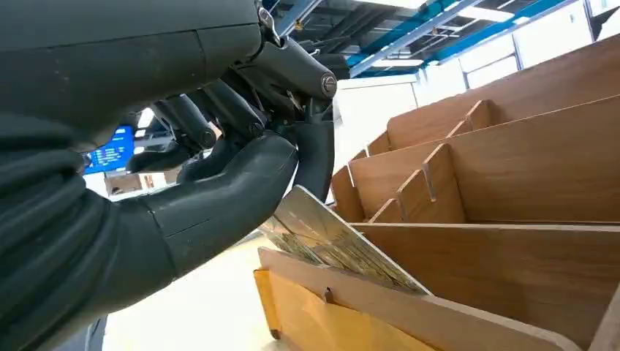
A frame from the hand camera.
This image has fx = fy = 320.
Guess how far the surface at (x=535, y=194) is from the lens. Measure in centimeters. I'd say 15.5 cm.
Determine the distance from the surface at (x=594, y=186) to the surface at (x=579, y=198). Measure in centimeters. Around 0.8 cm.
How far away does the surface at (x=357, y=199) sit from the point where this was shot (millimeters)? Roughly 273 mm.
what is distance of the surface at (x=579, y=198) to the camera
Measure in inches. Depth: 5.6 in.
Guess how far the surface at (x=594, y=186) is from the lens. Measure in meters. 0.135 m from the camera.
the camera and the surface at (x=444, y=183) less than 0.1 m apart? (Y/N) N
